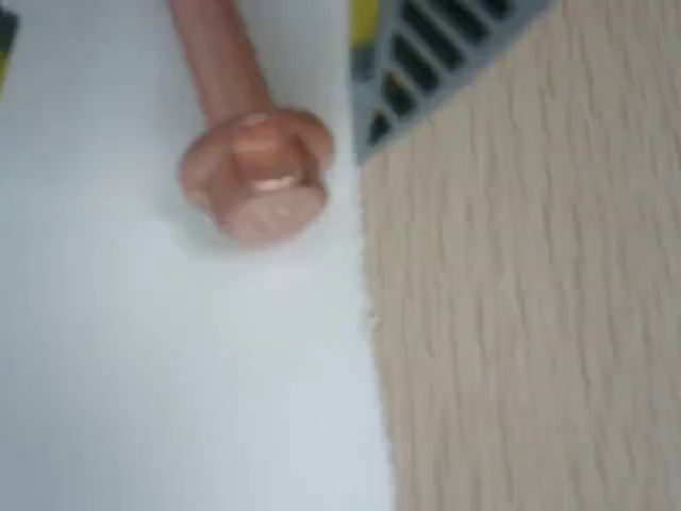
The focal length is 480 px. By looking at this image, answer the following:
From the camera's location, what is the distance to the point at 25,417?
0.152 metres

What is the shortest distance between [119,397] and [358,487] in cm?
8.3

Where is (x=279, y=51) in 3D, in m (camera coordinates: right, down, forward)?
(-0.017, -0.057, 0.135)

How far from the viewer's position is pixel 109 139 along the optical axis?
0.458 ft

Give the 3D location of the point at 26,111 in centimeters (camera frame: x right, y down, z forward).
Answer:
(-8.9, -4.1, 13.7)

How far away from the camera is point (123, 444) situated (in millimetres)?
156

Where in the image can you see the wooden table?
[532, 319]

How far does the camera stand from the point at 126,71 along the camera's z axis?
136 millimetres

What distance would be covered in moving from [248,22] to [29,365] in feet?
0.404

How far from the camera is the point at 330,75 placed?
137 mm

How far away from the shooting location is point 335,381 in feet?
0.511

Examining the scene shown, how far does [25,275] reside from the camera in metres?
0.146

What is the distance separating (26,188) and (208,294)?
61mm

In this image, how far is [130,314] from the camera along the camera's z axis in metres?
0.150

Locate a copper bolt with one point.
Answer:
(256,175)

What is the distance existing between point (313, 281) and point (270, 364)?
31 mm
